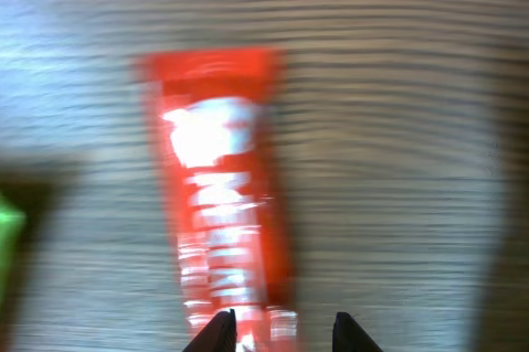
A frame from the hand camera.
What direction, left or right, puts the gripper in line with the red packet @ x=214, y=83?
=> Left.
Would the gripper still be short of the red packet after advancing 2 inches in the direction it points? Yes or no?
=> No.
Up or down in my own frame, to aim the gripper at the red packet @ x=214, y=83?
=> Up.
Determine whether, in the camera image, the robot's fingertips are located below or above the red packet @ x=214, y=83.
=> Below.
